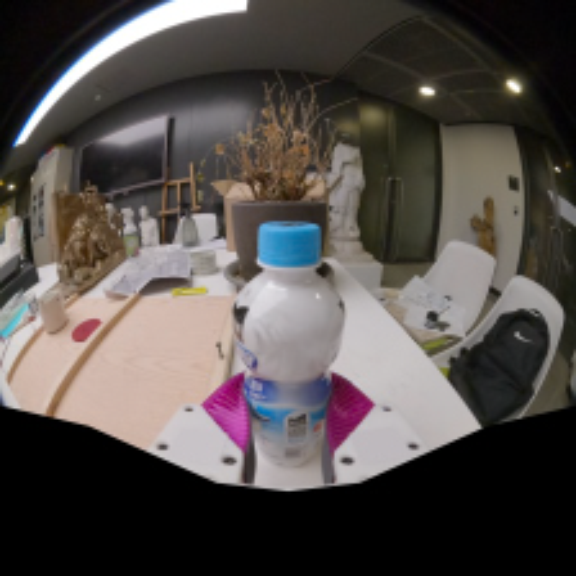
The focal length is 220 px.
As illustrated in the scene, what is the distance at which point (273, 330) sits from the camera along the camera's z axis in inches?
3.42

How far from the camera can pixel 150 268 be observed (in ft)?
2.132

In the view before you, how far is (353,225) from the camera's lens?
224.1 centimetres

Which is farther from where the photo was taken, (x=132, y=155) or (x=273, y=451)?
(x=132, y=155)

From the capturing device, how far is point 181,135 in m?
1.912

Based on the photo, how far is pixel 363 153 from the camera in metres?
2.520

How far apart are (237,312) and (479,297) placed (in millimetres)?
1167

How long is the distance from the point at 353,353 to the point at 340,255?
6.831ft

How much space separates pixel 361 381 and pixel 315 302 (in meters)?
0.225

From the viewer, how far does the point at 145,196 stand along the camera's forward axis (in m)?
2.104

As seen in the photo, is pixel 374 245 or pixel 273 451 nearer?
pixel 273 451

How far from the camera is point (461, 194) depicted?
102.34 inches

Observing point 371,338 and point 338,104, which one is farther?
point 338,104

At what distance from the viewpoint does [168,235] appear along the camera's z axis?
2.342 meters

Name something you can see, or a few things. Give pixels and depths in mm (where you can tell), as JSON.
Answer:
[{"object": "clear water bottle", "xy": [289, 348]}, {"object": "label", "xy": [289, 412], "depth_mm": 103}, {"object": "white chair", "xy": [551, 322]}, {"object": "table", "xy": [142, 361], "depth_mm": 274}, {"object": "dried brown plant arrangement", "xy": [279, 142]}, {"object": "bright blue cap", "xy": [291, 245], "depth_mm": 88}]

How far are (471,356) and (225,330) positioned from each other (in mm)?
804

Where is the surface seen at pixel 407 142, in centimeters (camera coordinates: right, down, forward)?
(181.9, -221.8, 254.5)

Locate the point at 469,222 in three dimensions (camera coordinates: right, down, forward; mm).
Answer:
(2898, -1036, 2604)
